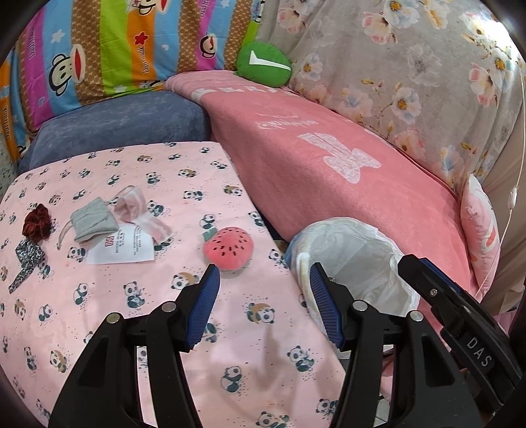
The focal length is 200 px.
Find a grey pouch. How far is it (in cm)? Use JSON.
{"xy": [94, 222], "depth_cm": 22.4}
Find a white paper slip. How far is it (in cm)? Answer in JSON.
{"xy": [123, 249], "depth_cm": 22.5}
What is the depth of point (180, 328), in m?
0.068
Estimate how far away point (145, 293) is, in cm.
20.7
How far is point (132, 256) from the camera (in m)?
0.225
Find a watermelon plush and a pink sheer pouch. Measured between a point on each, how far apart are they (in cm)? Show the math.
Watermelon plush: at (227, 245), depth ≈ 24.7 cm
Pink sheer pouch: at (136, 207), depth ≈ 25.3 cm
Gap in the image plane ≈ 14.8 cm
Depth gap = 25.3 − 24.7 = 0.6 cm
Straight-line distance = √(gap in the image plane² + depth gap²) = √(14.8² + 0.6²) = 14.8 cm
